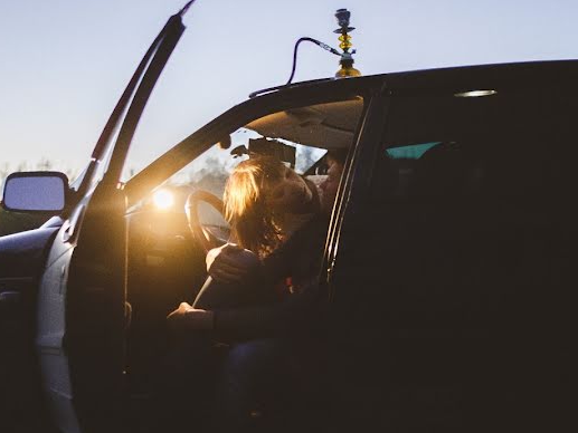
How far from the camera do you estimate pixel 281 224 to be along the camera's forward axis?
139 inches

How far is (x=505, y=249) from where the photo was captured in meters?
2.88

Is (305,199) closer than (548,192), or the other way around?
(548,192)

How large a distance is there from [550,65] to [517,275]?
0.79m

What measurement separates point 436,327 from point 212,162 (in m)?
1.37

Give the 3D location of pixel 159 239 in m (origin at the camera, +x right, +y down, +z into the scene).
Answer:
(-0.58, 0.10, 3.63)

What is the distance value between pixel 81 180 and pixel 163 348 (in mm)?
802

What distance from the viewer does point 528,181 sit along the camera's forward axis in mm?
2946

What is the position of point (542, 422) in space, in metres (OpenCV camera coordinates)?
(0.85, 0.69, 2.83)

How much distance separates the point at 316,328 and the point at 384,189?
559 mm

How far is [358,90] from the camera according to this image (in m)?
3.28

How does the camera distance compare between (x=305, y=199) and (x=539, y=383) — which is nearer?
(x=539, y=383)

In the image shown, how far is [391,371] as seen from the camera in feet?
9.47

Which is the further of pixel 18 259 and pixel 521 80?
pixel 18 259

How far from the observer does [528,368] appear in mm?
2822

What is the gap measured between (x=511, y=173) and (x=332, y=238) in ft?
2.14

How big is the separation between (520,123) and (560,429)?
3.47 feet

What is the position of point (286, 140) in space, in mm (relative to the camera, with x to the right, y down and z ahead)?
(-16, -417, 4560)

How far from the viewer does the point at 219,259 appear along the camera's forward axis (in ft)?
10.7

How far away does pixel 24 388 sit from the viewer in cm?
345

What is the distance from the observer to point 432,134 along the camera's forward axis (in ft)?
10.2
